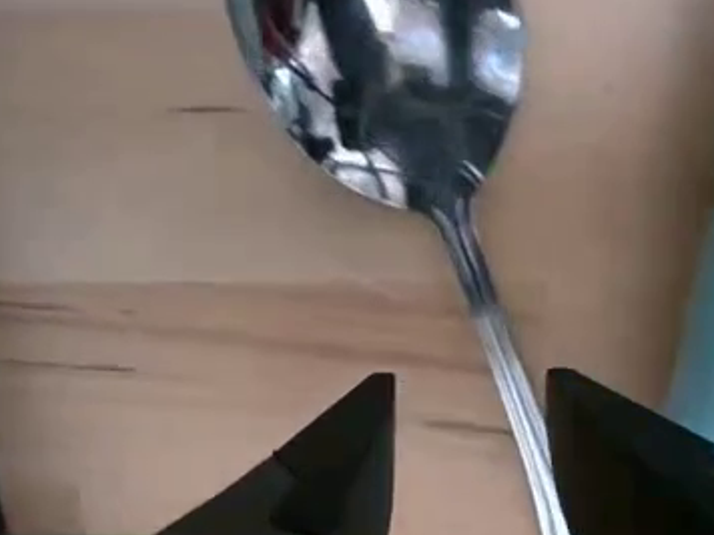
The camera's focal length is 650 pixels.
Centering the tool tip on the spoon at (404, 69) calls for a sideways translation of 0.012 meters to the left.
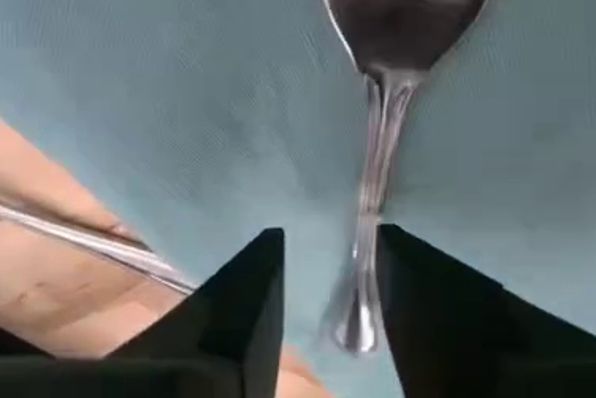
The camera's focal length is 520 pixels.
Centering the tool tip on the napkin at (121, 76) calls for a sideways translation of 0.044 meters to the left.
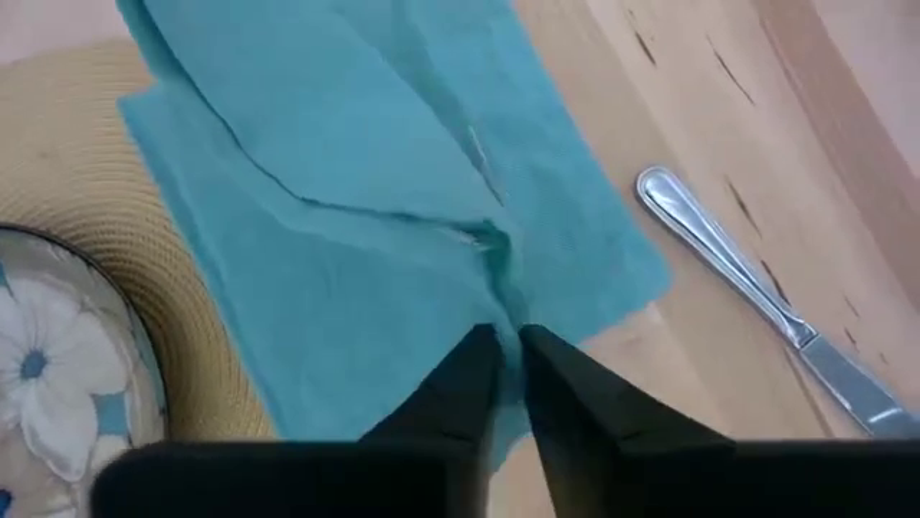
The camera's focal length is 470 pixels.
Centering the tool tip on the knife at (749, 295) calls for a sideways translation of 0.128 meters to the right.
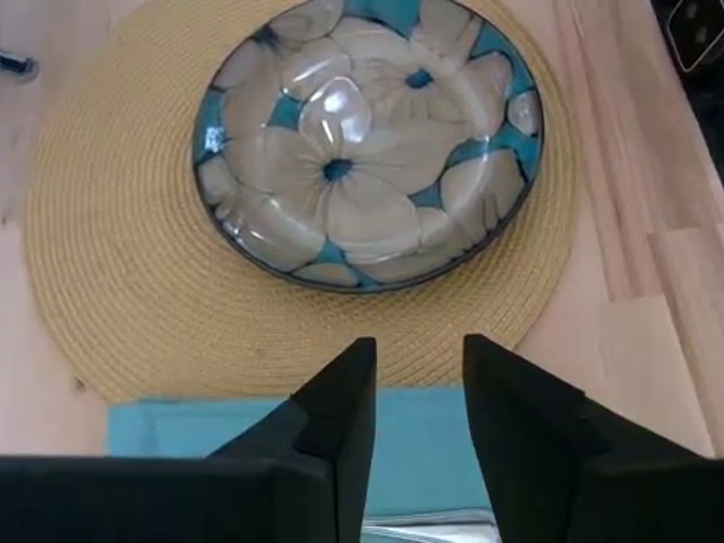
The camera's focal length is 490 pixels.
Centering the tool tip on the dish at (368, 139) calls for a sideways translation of 0.015 meters to the left.
